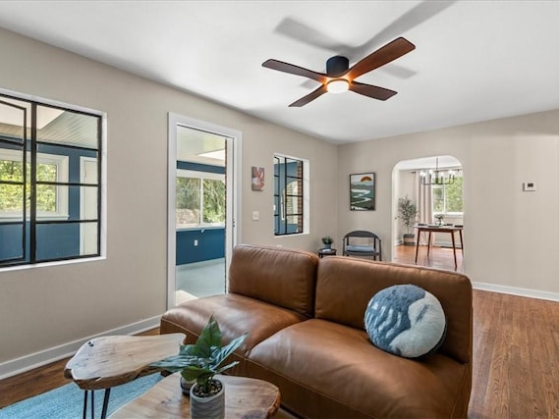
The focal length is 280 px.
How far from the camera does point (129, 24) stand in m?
2.08

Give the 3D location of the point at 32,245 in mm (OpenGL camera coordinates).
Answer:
(-2004, -295, -2346)

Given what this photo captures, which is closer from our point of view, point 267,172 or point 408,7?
point 408,7

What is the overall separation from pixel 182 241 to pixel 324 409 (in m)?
5.45

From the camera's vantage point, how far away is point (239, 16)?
197cm

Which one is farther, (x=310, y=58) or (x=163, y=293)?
(x=163, y=293)

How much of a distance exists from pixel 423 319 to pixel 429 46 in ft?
7.02

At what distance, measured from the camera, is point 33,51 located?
2280 millimetres

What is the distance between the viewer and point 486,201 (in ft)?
13.7

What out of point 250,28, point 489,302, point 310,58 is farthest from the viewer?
point 489,302

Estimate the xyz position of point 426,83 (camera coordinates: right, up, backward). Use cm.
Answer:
(156, 133, -299)

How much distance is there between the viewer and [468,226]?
434cm

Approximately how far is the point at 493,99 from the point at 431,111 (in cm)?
68

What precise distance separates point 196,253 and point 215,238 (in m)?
0.62

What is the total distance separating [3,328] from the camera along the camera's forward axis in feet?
6.99

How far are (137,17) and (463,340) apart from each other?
288 cm

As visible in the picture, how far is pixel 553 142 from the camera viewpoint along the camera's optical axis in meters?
3.70

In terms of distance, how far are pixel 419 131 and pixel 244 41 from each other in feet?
12.2

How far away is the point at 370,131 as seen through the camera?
4920 mm

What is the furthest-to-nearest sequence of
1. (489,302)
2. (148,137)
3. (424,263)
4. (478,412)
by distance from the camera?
(424,263) > (489,302) > (148,137) > (478,412)

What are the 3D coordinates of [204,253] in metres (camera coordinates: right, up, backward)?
(-1.76, -1.05, -6.76)

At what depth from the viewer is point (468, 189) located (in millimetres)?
4340

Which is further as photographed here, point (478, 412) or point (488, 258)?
point (488, 258)
